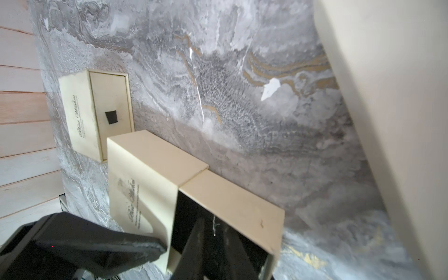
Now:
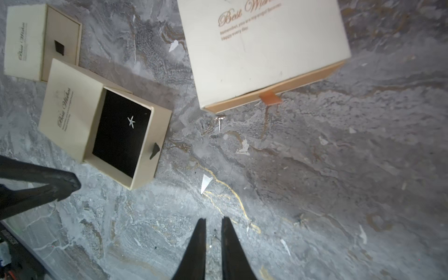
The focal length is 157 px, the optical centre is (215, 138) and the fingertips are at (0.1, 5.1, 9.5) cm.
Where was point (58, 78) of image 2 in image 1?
[119, 166]
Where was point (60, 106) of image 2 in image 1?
[127, 197]
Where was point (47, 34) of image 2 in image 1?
[96, 106]
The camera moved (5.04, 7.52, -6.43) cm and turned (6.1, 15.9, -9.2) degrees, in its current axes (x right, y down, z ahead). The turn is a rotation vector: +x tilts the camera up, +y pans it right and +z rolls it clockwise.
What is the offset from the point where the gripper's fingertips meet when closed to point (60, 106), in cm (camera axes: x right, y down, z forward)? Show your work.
Same point in image 1: (127, 197)
Lens distortion: small
With the camera's turn undone = (127, 197) rotated by (-6.1, -15.9, 9.2) degrees = (36, 211)
Disparity in y = 211 - 106 = 105 px
Pixels from centre = 211 - 138 = 73 px
Depth = (focal length * move down - pixels from centre * move ahead) / disparity = (157 * 7.52 - 73 * (-6.43)) / 105 = (1180.64 - (-469.39)) / 105 = 1650.03 / 105 = 15.7 cm
Right of the camera ≈ -15.5 cm
Down from the camera ≈ -3.0 cm
From the fingertips = (right, down, depth) - fingertips = (-15.5, -3.0, 15.7) - (0.1, 5.1, 9.5) = (-15.6, -8.1, 6.2) cm
Between the fingers? no
